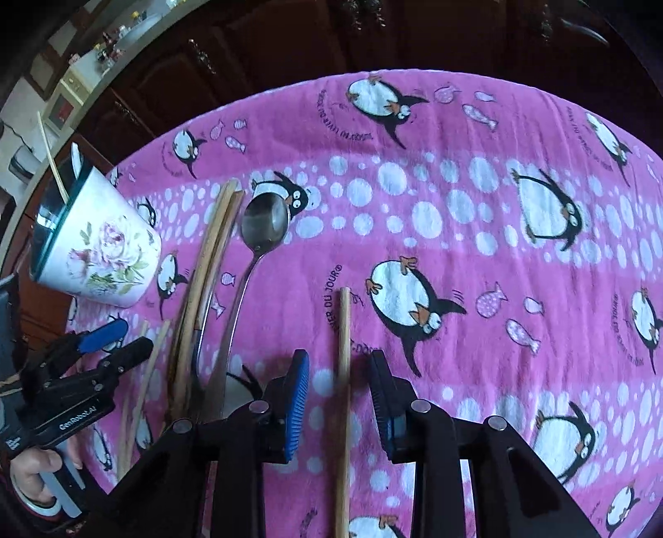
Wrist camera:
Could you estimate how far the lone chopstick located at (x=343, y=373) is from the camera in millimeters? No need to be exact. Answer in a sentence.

I'd say 125 mm.

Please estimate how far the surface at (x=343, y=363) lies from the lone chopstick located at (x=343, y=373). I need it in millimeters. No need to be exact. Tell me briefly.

approx 5 mm

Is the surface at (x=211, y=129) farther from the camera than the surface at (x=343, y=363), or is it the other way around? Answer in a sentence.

I'd go with the surface at (x=211, y=129).

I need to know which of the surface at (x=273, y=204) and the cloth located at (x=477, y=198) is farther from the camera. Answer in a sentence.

It would be the surface at (x=273, y=204).

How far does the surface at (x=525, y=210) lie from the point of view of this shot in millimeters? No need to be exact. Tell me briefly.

About 118 mm.

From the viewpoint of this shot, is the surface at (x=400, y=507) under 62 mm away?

No.

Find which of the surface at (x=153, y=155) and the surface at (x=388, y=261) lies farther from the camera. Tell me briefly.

The surface at (x=153, y=155), I'd say.

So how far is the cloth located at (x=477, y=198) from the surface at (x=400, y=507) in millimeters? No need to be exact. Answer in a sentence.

That's roughly 178 mm.

